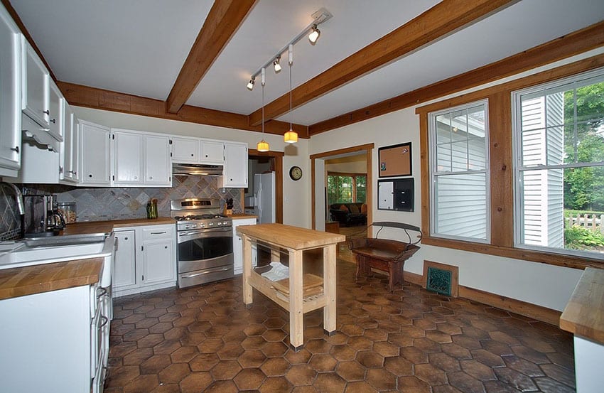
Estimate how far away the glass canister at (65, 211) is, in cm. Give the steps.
Edge pixels: (67, 201), (67, 224)
Actual size ≈ 28.7 cm
Size in the image = 224 - 201 = 23 px
Focal length ≈ 260 px
Distance from the camera = focal length × actual size / size in the image = 260 × 28.7 / 23 = 324.4 cm
